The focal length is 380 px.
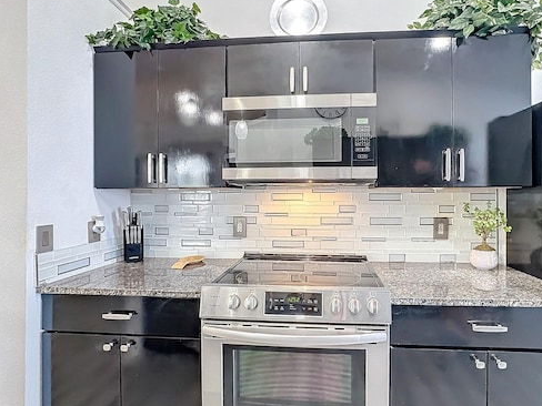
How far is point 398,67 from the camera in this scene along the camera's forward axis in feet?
6.17

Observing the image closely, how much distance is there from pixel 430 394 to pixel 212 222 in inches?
60.2

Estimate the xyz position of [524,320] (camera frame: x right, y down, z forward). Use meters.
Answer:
(1.01, 0.46, 1.44)

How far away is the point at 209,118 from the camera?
6.77 ft

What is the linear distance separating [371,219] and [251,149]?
2.80ft

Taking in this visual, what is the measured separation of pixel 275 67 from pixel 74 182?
120cm

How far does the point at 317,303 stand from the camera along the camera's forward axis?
5.17 feet

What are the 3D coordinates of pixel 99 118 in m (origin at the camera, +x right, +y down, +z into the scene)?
(-0.94, -0.47, 2.17)

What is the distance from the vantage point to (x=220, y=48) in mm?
2042

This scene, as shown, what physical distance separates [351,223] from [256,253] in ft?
2.04

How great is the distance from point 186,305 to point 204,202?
0.88 meters

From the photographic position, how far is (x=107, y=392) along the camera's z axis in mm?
1751

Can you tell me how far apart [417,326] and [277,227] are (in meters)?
1.07

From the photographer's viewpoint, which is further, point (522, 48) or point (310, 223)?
point (310, 223)

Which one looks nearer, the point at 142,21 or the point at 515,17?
the point at 515,17

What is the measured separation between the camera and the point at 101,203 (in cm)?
227

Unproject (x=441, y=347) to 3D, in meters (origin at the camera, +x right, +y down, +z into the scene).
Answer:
(0.69, 0.59, 1.50)

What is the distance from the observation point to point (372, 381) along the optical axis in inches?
60.3

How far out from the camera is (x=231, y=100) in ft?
6.51

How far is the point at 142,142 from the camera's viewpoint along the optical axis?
2.14 metres
